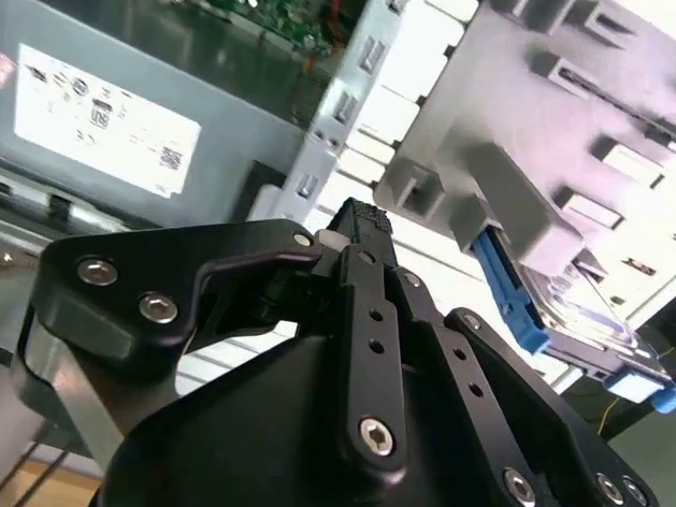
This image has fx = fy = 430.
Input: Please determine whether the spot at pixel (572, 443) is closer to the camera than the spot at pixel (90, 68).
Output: Yes
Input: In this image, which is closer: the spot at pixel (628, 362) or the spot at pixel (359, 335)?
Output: The spot at pixel (359, 335)
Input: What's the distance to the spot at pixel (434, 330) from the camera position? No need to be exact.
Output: Approx. 100mm
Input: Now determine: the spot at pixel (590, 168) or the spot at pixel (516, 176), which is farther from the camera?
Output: The spot at pixel (590, 168)
